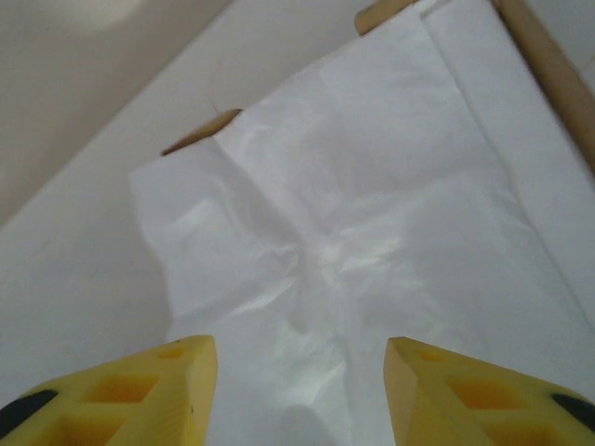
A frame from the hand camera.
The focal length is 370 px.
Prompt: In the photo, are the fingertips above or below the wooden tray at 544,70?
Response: below

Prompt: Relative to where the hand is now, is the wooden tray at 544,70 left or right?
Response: right

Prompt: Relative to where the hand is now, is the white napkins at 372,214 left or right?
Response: right

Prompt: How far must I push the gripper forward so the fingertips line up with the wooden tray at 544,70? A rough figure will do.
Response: ~11 cm

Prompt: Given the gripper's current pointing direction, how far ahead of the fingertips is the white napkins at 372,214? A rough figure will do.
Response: ~10 cm

